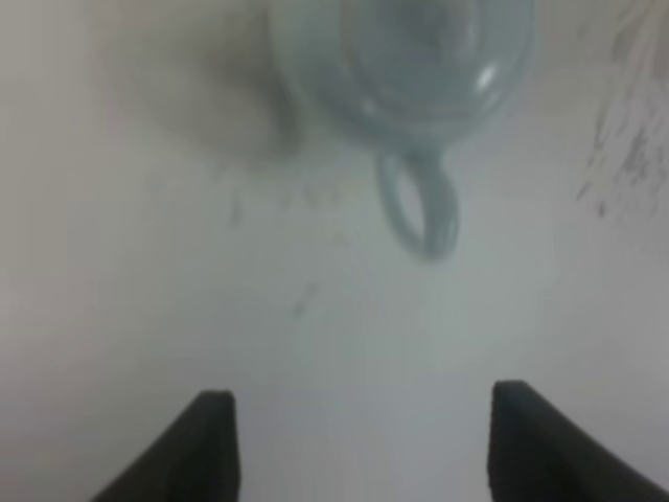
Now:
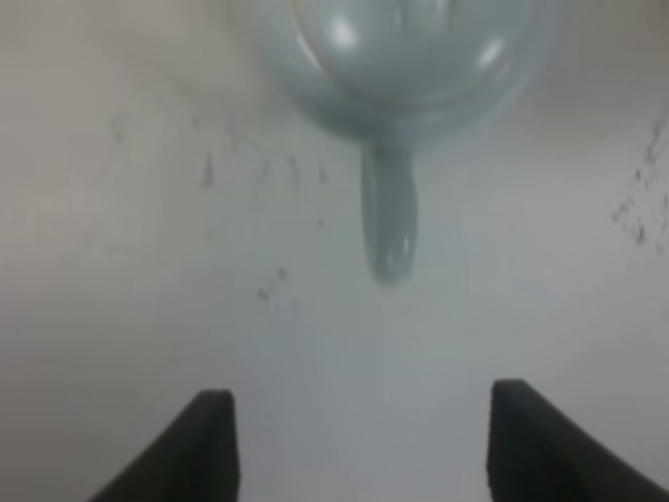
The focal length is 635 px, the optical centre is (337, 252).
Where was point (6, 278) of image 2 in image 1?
[50, 333]
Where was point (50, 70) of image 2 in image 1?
[76, 132]
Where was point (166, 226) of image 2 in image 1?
[195, 258]
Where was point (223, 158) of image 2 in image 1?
[238, 189]
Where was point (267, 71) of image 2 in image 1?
[268, 107]
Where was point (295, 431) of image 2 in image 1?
[332, 431]
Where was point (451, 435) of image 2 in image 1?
[469, 408]
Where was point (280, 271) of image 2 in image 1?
[301, 283]
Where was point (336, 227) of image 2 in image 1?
[344, 235]
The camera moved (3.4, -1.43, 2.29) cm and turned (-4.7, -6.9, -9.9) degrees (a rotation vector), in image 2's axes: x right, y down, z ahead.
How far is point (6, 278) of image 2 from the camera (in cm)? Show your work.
In image 1: (50, 333)
Lens distortion: small
With the camera's turn undone = (50, 333) rotated by (4.7, 6.9, 9.9) degrees = (134, 237)
Disparity in x = 134 - 6 = 128 px
Pixels from centre = 134 - 337 = -203 px
Depth = (focal length * move right - pixels from centre * move ahead) / disparity = (635 * 3.4 - (-203) * 2.29) / 128 = (2159 - (-464.87)) / 128 = 2623.87 / 128 = 20.5 cm
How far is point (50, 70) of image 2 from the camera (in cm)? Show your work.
In image 1: (76, 132)
Lens distortion: small
With the camera's turn undone = (76, 132) rotated by (4.7, 6.9, 9.9) degrees = (185, 47)
Disparity in x = 185 - 50 = 135 px
Pixels from centre = 185 - 337 = -152 px
Depth = (focal length * move right - pixels from centre * move ahead) / disparity = (635 * 3.4 - (-152) * 2.29) / 135 = (2159 - (-348.08)) / 135 = 2507.08 / 135 = 18.6 cm
